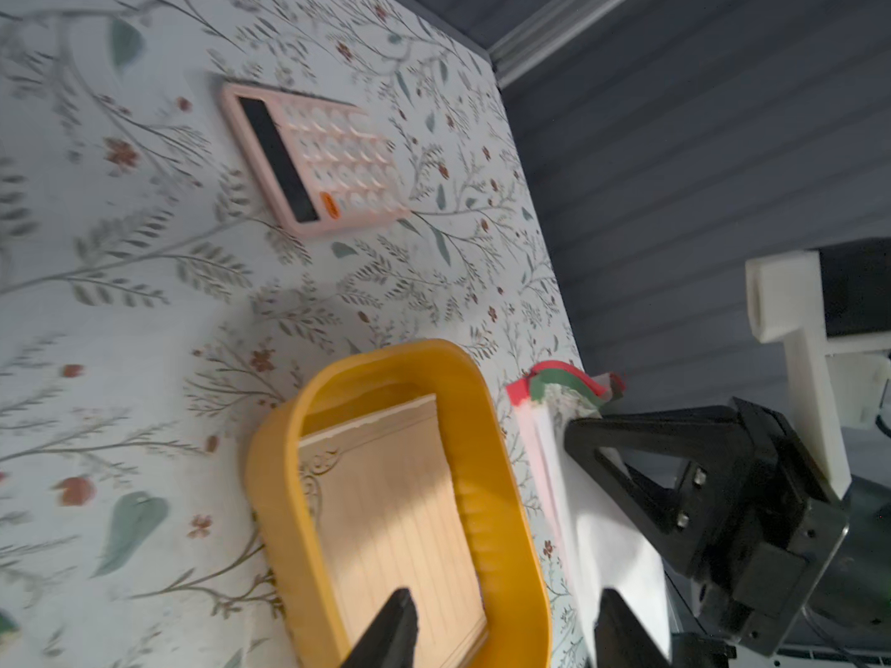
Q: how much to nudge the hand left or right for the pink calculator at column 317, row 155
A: left by 0.126 metres
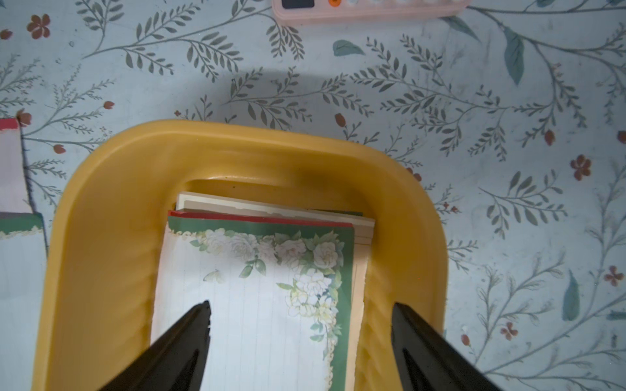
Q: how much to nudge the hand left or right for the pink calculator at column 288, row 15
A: left by 0.012 metres
